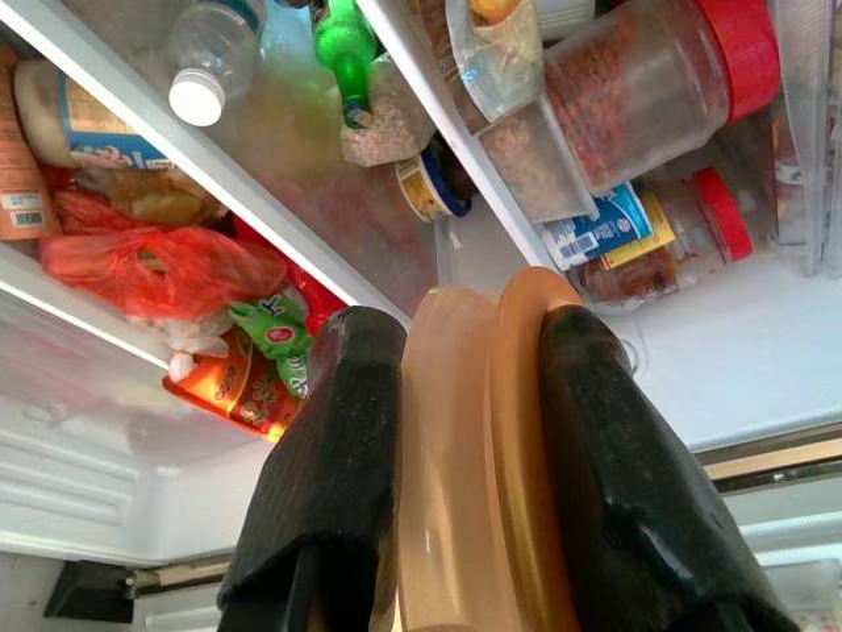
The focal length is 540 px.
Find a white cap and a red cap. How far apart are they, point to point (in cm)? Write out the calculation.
White cap: pixel (198, 95), depth ≈ 29.8 cm
Red cap: pixel (741, 23), depth ≈ 29.7 cm
Offset in the image plane ≈ 30.7 cm
Depth offset = 29.8 - 29.7 = 0.1 cm
Distance = √(offset in the image plane² + depth offset²) = √(30.7² + 0.1²) = 30.7 cm
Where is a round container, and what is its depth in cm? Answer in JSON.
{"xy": [641, 86], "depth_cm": 31.5}
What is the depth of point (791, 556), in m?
0.398
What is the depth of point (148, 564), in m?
0.728
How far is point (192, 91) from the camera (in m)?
0.297
